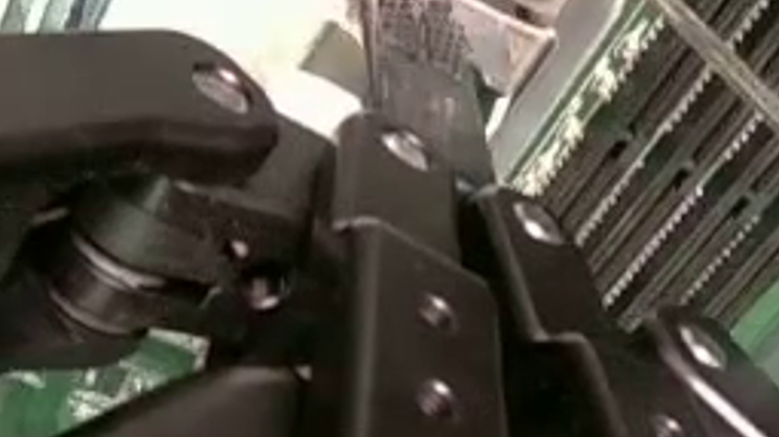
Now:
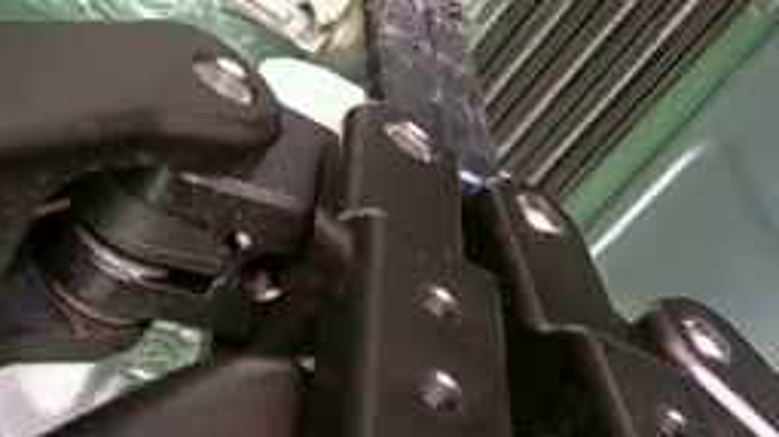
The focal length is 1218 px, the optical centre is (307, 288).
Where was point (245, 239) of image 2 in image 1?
moved
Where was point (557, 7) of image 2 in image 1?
hidden
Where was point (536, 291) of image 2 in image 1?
on the gripper
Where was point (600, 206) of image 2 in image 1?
out of view
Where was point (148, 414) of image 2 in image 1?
on the gripper
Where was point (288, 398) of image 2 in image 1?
on the gripper
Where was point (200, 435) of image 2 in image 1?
on the gripper
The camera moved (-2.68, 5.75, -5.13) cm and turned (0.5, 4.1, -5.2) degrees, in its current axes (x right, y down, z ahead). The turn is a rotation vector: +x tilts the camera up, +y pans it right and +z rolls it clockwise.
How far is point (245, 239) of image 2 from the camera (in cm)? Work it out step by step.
Match in image 1: it moved, so can't triangulate
Estimated depth ≈ 11.8 cm
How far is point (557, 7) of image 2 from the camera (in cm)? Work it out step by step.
Match in image 1: hidden, so can't triangulate
Estimated depth ≈ 23.3 cm
